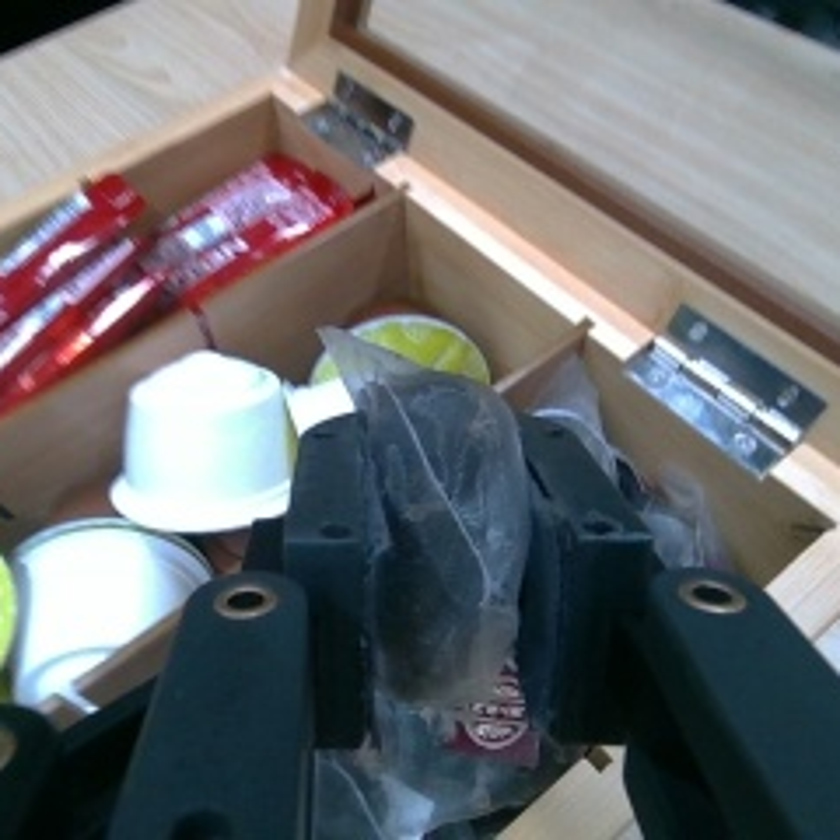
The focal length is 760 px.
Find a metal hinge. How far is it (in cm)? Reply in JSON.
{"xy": [736, 397], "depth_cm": 16.8}
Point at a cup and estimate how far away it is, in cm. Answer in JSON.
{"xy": [211, 435], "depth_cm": 17.8}
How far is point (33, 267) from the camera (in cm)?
21.8
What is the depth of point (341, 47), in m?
0.238
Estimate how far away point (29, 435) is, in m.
0.189
